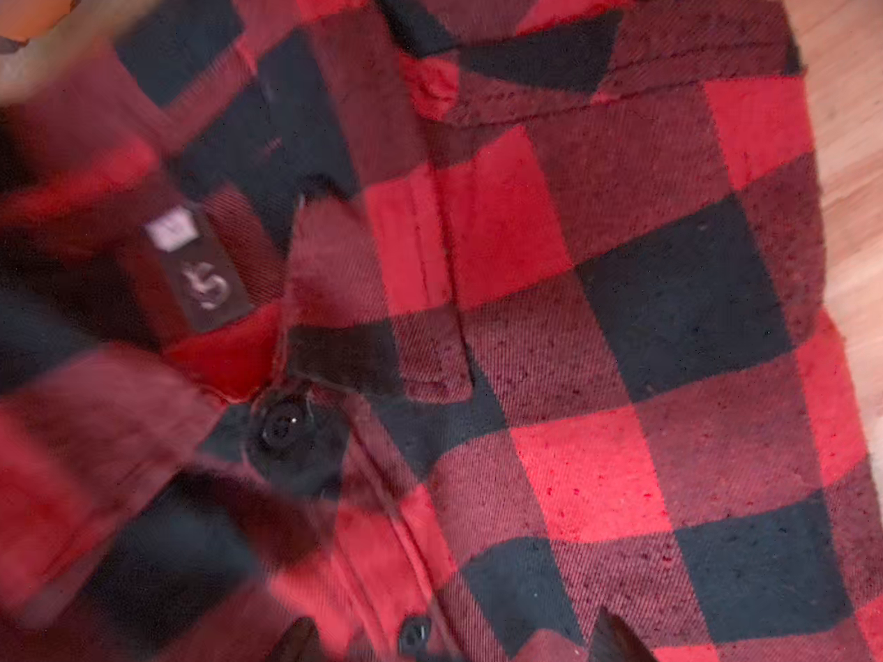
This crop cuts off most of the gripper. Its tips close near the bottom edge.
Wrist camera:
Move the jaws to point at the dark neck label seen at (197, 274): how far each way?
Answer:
To aim the arm at the dark neck label seen at (197, 274), jog it 9.8 centimeters left and 4.3 centimeters up.
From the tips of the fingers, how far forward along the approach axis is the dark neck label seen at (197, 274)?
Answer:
In the gripper's forward direction, the gap from the tips to the dark neck label seen at (197, 274) measures 10.7 centimeters.
